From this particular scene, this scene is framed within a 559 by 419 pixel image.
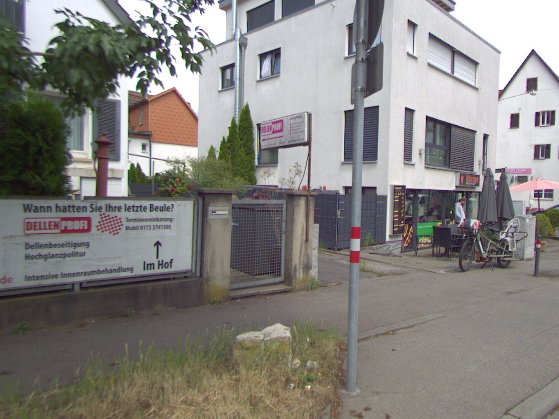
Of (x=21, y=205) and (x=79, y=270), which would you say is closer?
(x=21, y=205)

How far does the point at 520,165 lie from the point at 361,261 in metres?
29.6

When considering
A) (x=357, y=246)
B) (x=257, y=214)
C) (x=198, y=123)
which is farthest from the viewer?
(x=198, y=123)

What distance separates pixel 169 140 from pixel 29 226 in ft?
88.6

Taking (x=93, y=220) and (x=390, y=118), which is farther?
(x=390, y=118)

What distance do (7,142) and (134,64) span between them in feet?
9.80

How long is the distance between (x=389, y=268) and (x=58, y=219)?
6.47m

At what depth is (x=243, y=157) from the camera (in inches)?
636

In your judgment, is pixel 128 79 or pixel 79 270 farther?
pixel 79 270

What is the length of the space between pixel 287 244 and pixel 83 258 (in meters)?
2.93

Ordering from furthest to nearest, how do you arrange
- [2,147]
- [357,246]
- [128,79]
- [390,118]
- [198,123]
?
[198,123] → [390,118] → [357,246] → [2,147] → [128,79]

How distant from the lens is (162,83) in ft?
6.23

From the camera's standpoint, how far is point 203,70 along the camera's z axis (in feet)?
6.81

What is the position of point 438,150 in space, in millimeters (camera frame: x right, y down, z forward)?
(6049, -2153, 15381)

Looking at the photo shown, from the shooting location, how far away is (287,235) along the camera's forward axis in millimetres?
6578

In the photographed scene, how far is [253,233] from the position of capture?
7.16 meters

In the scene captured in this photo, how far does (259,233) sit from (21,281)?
11.4ft

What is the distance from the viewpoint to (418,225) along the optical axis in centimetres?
1425

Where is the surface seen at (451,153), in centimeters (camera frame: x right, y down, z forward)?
(662, -207, 1550)

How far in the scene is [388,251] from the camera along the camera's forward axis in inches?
488

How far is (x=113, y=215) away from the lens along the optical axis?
16.4 ft

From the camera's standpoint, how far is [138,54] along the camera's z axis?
5.98 feet

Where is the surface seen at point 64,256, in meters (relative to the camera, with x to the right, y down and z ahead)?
(-2.36, 0.50, 4.73)
